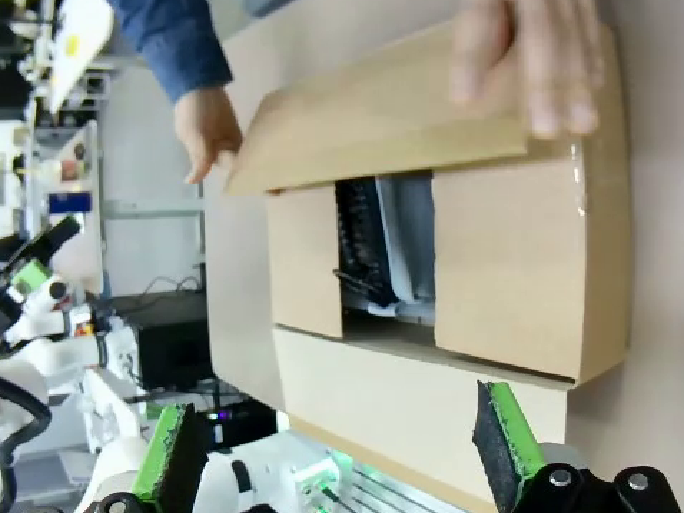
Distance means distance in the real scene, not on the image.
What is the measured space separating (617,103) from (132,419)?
1.780 metres

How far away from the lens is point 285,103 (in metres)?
0.509

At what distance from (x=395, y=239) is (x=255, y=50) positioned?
0.491 metres

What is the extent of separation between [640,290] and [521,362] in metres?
0.120

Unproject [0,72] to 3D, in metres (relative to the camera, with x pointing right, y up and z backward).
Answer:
(-3.165, 1.794, -3.963)

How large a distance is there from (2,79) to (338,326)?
5049 millimetres

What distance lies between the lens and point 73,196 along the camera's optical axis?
1.501 metres

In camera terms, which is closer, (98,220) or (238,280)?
(238,280)

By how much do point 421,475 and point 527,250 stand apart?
213 mm

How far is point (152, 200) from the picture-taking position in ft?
10.708

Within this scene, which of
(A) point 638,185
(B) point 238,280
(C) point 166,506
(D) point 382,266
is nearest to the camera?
(C) point 166,506

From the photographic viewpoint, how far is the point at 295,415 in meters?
0.550

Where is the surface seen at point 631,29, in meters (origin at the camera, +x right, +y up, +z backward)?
(0.222, 0.176, -0.331)

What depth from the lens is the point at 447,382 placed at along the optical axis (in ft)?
1.212

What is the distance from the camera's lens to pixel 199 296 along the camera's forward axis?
2.257 m

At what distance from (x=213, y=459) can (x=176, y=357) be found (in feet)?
3.591

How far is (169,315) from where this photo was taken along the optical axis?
6.169ft

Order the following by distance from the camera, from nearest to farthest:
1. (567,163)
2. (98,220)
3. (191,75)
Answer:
(567,163) < (191,75) < (98,220)

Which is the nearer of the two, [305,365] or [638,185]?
[638,185]

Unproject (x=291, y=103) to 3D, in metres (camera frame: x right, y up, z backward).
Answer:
(-0.049, 0.152, -0.502)

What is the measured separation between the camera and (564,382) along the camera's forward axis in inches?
12.04

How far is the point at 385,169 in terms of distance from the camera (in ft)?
1.303

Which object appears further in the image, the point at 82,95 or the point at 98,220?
the point at 82,95
